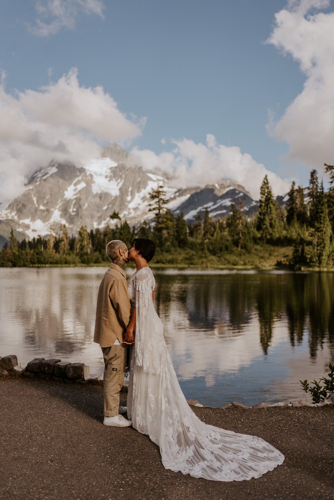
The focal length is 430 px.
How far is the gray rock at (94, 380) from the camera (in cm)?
855.5
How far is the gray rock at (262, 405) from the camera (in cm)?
726.6
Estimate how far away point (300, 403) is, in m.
7.211
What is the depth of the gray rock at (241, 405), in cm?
734.8
